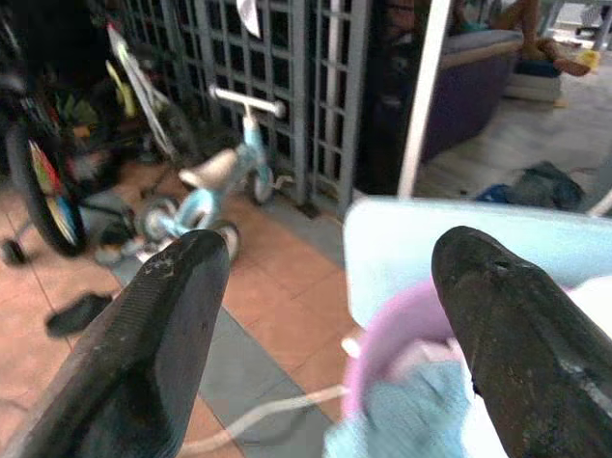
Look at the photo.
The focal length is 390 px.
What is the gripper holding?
Nothing clearly visible
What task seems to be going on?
It looks like handling cloth or laundry in a tub.
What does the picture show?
Two dark gripper fingers are over a tiled floor near a pinkish-purple tub of cloth, with small bikes and a metal grille gate in the background.
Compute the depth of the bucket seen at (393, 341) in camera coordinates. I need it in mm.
436 millimeters from the camera.
